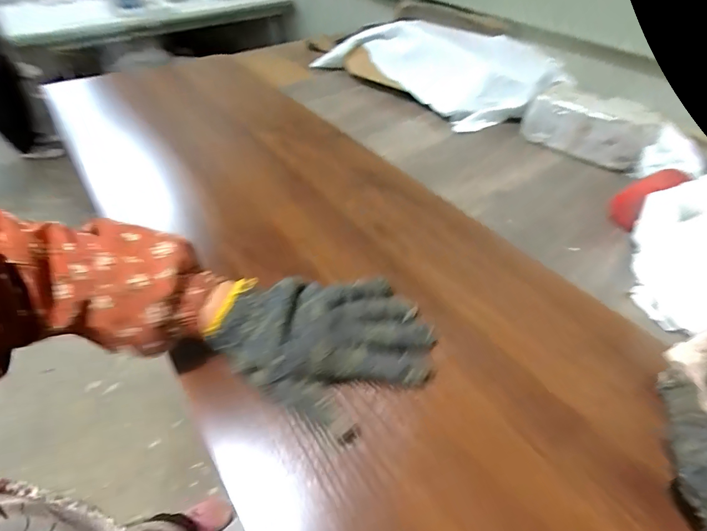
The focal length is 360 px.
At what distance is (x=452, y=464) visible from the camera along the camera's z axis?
247 mm

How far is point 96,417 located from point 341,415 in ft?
4.40

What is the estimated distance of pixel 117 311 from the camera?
236mm

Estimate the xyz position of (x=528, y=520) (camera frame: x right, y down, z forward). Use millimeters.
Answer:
(111, 162, 227)

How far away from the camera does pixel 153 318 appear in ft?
0.81

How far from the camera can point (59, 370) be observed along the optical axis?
1.27m

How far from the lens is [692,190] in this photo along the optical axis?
1.784ft

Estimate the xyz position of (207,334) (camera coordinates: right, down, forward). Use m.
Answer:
(-0.109, 0.052, 0.266)

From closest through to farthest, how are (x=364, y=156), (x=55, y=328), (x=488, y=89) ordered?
(x=55, y=328) < (x=364, y=156) < (x=488, y=89)

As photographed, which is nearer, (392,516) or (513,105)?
(392,516)

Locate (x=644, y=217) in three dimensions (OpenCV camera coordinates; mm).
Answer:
(466, -77, 571)

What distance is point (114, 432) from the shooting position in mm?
1180

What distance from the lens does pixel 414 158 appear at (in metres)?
0.79

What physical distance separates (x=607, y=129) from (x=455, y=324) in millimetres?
620

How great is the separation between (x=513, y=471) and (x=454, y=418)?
1.93 inches

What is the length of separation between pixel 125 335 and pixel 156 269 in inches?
1.93

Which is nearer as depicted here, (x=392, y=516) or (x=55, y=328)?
(x=392, y=516)

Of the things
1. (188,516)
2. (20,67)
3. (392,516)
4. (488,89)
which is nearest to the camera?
(392,516)

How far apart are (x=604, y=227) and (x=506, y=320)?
0.42m

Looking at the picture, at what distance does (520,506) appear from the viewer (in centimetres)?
23.2

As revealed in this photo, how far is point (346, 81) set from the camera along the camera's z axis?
1.01 metres

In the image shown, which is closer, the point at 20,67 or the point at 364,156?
the point at 364,156

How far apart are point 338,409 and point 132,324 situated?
0.500 ft
